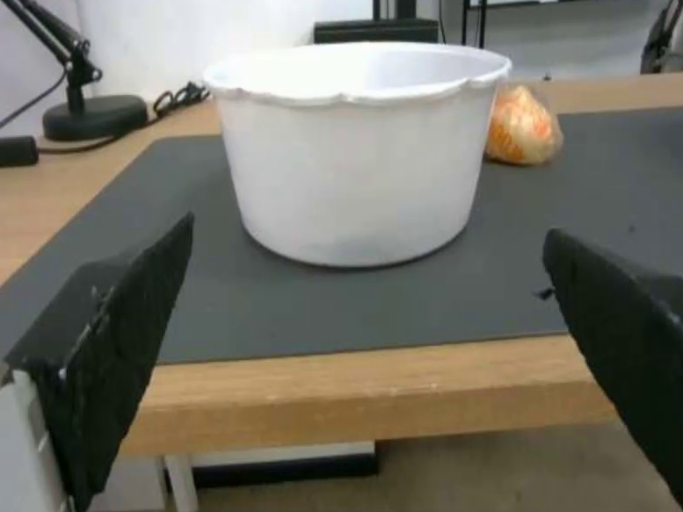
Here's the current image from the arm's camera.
Input: What depth would a depth sensor at the camera report for the surface at (235,342)?
Output: Close to 0.247 m.
Input: Guess how far the surface at (626,48) is from the lens.
Output: 2.996 m or so.
Input: Tell me the distance between the camera and the surface at (325,430).
Output: 0.224 m, roughly.
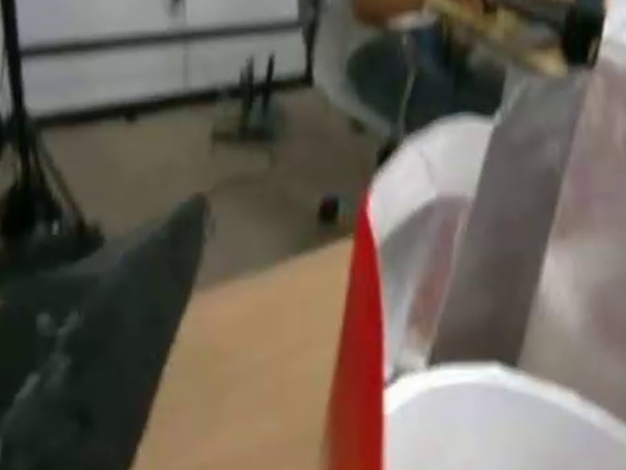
Input: What depth would a depth sensor at the camera report for the surface at (89,63)?
Output: Close to 2.930 m.
Input: Guess how far the surface at (157,32) is from the lens.
Output: 3.042 m or so.
Input: Tell me the distance between the camera and the surface at (583,120).
Output: 0.350 m, roughly.
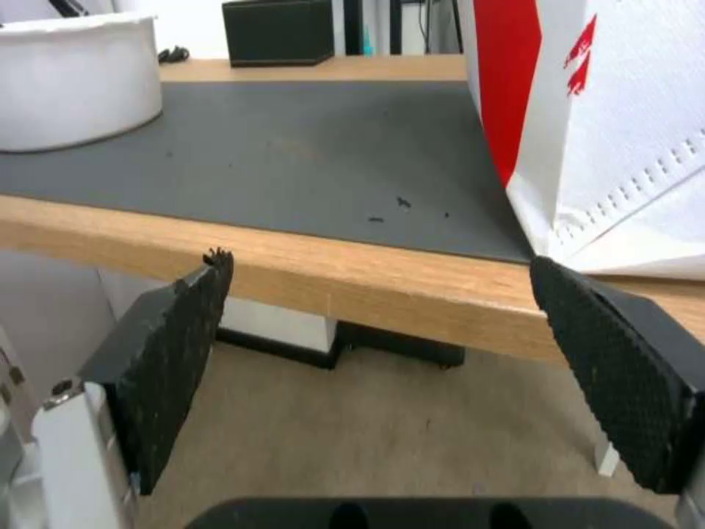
Input: What depth would a depth sensor at the camera report for the surface at (460,195)?
Output: Close to 0.271 m.
Input: Guess how far the surface at (396,369) is from the lens.
Output: 1.348 m or so.
Input: Tell me the distance between the camera and the surface at (251,362).
Output: 1.410 m, roughly.
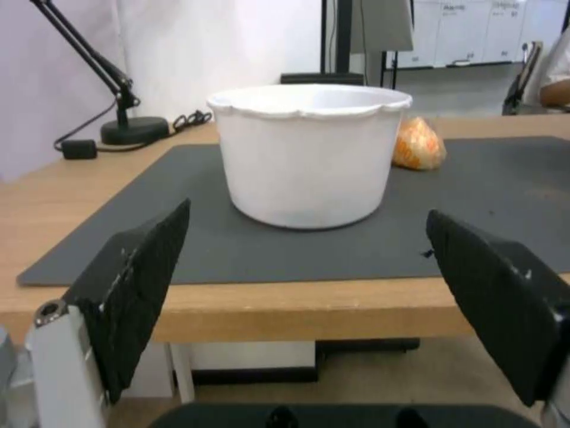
Input: What depth would a depth sensor at the camera report for the surface at (485,399)?
Output: Close to 1.130 m.
Input: Guess how far the surface at (525,236) is from the lens.
Output: 0.272 m or so.
Input: Tell me the distance between the camera and the surface at (9,285).
Output: 0.251 m, roughly.
